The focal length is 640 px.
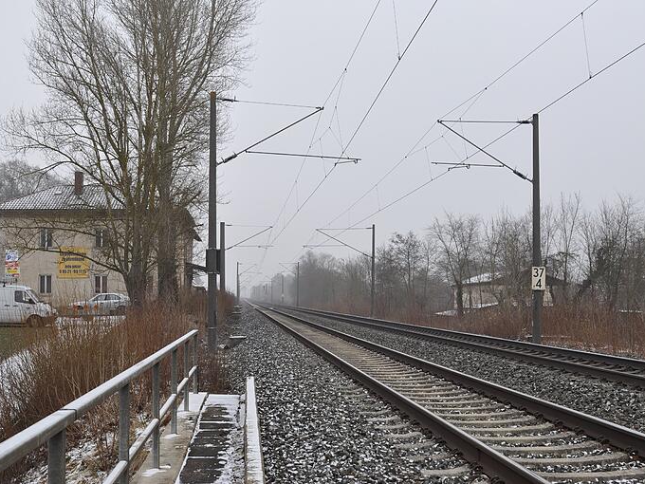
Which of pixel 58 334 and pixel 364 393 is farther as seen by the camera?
pixel 364 393

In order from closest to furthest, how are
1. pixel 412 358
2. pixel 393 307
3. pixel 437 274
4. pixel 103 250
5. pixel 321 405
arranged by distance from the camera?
pixel 321 405 < pixel 412 358 < pixel 103 250 < pixel 393 307 < pixel 437 274

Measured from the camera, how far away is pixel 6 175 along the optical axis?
73.1m

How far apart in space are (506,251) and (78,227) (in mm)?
26087

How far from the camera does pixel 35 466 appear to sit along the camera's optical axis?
5.20 m

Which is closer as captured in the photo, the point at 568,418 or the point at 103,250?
the point at 568,418

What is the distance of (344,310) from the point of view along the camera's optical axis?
2529 inches

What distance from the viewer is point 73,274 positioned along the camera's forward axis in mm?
39037

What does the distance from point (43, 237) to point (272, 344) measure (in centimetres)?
1735

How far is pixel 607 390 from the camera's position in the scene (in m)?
11.1

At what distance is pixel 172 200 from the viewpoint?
25989 millimetres

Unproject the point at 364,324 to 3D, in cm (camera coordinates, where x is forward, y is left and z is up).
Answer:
(3515, -230, -448)

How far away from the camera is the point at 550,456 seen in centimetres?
693

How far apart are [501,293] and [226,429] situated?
31070 mm

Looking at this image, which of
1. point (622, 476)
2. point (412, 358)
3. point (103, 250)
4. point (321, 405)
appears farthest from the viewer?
point (103, 250)

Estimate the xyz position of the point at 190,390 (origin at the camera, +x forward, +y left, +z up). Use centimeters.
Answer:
(988, 204, -229)

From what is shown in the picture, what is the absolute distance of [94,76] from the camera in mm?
24590

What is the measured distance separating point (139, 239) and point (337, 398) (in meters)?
15.8

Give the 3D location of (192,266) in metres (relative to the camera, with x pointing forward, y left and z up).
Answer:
(37.01, 7.53, -1.40)

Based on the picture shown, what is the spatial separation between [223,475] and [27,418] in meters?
3.03

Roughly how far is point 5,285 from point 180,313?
19718 millimetres

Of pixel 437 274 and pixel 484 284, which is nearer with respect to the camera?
pixel 484 284

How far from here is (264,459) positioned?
21.7ft
